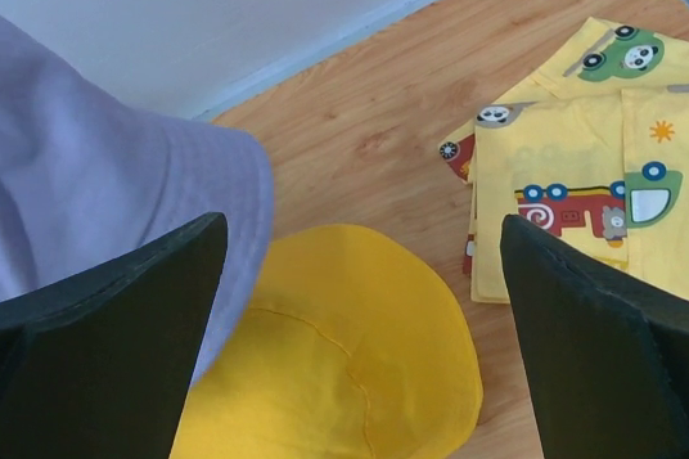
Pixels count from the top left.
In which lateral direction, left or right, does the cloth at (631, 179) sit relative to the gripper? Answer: right
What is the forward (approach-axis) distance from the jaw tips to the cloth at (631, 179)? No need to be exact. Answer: 0.19 metres
